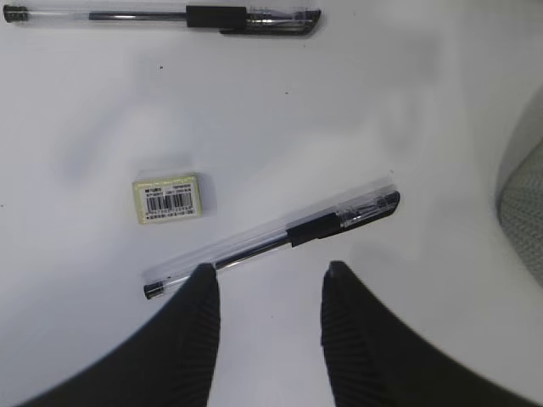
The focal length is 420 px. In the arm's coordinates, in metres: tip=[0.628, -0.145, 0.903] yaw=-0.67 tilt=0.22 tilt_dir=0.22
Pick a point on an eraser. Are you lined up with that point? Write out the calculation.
Eraser: pixel (167, 197)
Spot straight below the gripper: (236, 181)
Gap right in the image ≈ -0.037 m
Gap up in the image ≈ -0.004 m
Image right, in the arm's axes = (cos(yaw), sin(yaw)) = (cos(-0.67), sin(-0.67)) = (0.784, -0.621)
Image up, in the arm's axes = (-sin(yaw), cos(yaw)) = (0.621, 0.784)
Move = gap right × image right + gap up × image up = -0.037 × (0.784, -0.621) + (-0.004) × (0.621, 0.784) = (-0.031, 0.020) m
New position = tip + move = (0.628, -0.145) + (-0.031, 0.020) = (0.597, -0.125) m
Distance to move = √((-0.031)² + 0.020²) = 0.037 m
Lined up (within 0.02 m)? 0.037 ≥ 0.02, so no
